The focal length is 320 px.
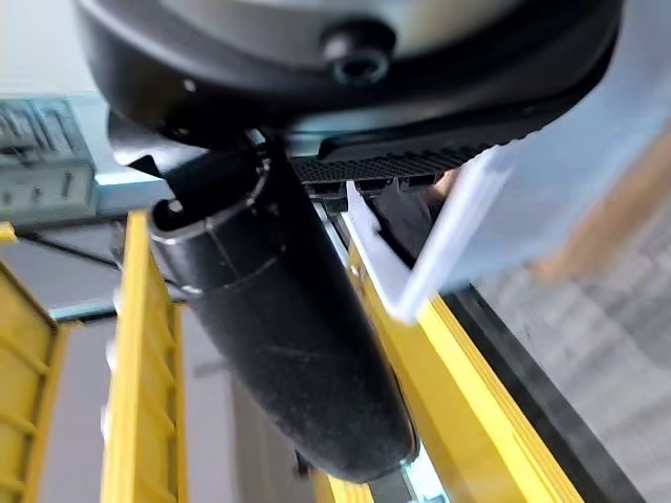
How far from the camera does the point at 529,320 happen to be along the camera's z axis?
84.1cm

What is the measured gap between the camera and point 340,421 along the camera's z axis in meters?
0.078

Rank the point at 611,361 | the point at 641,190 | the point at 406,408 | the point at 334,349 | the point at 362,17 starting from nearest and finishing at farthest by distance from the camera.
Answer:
the point at 362,17
the point at 334,349
the point at 406,408
the point at 641,190
the point at 611,361

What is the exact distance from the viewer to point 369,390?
0.249 feet

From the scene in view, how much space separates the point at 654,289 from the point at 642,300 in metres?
0.031

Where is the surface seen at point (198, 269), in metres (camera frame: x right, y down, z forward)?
(-0.024, 0.001, 0.055)

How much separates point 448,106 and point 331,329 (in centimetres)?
4.7

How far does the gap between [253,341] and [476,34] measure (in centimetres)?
6.3

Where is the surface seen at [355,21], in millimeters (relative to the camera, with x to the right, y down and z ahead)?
(3, -30, 40)

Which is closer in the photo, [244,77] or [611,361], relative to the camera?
[244,77]

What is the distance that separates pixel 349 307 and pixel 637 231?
2.210 feet

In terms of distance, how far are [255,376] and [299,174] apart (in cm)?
4.9

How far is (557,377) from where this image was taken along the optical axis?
78.7 cm

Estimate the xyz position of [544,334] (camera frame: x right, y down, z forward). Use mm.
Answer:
(536, 187, 804)

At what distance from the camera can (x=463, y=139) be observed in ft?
0.199

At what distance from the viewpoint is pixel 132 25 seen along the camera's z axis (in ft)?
0.128

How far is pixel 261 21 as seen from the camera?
1.55 inches

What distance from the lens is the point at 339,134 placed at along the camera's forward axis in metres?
0.056

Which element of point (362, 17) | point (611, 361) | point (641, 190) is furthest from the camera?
point (611, 361)

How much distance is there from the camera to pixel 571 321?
0.727 metres

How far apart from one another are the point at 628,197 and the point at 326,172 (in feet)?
1.878

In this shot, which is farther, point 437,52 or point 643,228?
point 643,228
